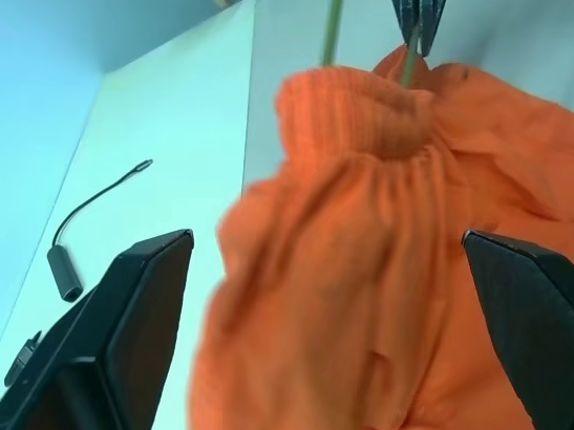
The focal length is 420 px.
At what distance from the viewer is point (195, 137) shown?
562 millimetres

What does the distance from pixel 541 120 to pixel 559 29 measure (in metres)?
0.120

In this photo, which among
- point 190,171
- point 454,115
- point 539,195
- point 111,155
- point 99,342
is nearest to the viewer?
point 99,342

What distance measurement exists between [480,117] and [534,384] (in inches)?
11.81

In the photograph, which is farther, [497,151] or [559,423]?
[497,151]

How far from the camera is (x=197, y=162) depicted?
531 millimetres

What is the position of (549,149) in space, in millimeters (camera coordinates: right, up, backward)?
(185, 46, -288)

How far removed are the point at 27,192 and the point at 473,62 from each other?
0.661 m

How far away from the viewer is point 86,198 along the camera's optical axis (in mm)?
621

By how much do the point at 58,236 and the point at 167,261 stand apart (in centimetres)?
60.9

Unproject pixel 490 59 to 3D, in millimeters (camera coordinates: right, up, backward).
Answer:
(188, 145, -380)

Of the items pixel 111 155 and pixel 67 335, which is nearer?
pixel 67 335

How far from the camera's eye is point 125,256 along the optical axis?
80 mm

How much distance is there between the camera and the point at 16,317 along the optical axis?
1.799ft

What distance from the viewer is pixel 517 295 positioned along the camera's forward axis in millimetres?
83

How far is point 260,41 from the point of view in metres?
0.613

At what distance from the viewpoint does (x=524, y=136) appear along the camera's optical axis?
304 mm

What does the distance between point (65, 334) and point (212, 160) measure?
465 millimetres

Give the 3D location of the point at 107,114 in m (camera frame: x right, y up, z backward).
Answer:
(-0.324, 0.181, -0.740)

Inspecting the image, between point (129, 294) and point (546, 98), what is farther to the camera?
point (546, 98)

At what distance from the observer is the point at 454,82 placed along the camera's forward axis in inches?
14.38

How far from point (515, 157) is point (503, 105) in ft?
0.186

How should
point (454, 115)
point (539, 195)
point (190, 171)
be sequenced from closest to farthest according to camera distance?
point (539, 195) < point (454, 115) < point (190, 171)
